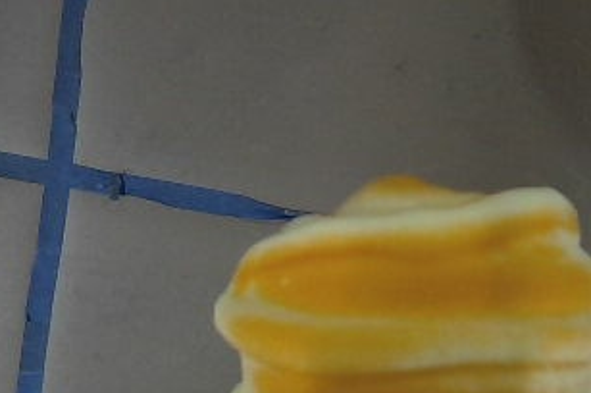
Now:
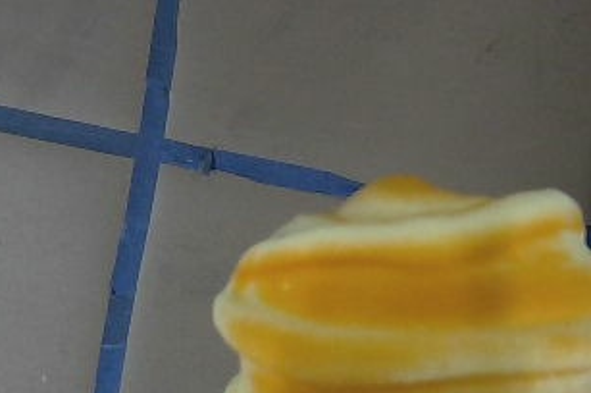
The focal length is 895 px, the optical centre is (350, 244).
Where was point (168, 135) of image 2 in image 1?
[77, 161]
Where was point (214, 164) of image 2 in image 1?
[123, 189]
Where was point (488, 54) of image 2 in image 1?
[397, 74]
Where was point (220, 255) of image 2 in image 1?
[134, 280]
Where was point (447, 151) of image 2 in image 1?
[360, 172]
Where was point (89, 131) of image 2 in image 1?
out of view
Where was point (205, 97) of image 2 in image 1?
[112, 122]
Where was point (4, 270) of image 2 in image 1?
out of view
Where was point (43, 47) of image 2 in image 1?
out of view
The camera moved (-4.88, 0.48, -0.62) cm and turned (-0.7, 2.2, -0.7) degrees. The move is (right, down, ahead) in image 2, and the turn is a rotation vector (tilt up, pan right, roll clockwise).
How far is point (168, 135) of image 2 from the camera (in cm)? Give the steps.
In image 1: (77, 161)
Lens distortion: small
Corrected for the turn = (77, 161) rotated by (0.7, -2.2, 0.7) degrees = (40, 145)
Disparity in x = 40 - 168 = -128 px
Pixels from centre = 40 - 350 = -310 px
Depth = (focal length * move right - pixels from centre * move ahead) / disparity = (895 * (-4.88) - (-310) * (-0.62)) / (-128) = (-4367.6 - 192.2) / (-128) = -4559.8 / (-128) = 35.6 cm
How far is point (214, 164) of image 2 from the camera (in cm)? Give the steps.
In image 1: (123, 189)
Lens distortion: small
Corrected for the turn = (123, 189) rotated by (0.7, -2.2, 0.7) degrees = (87, 174)
Disparity in x = 87 - 214 = -127 px
Pixels from centre = 87 - 350 = -263 px
Depth = (focal length * move right - pixels from centre * move ahead) / disparity = (895 * (-4.88) - (-263) * (-0.62)) / (-127) = (-4367.6 - 163.06) / (-127) = -4530.66 / (-127) = 35.7 cm
